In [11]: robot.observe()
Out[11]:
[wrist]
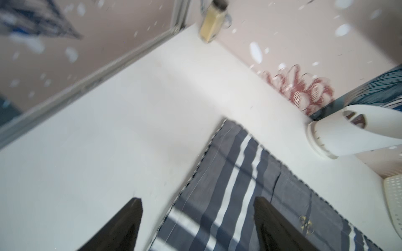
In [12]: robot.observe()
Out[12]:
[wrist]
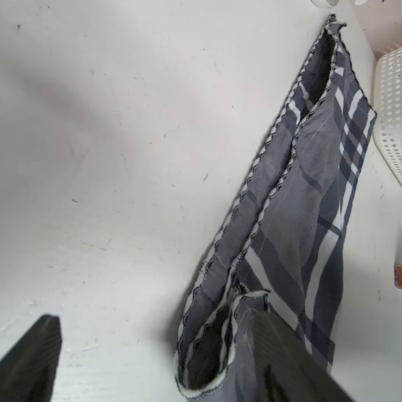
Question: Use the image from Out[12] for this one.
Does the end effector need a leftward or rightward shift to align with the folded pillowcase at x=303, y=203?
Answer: Right

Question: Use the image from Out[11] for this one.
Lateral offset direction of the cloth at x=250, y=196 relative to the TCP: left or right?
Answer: Right

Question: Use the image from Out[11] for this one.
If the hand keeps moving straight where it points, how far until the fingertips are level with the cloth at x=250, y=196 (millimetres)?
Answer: 129 mm

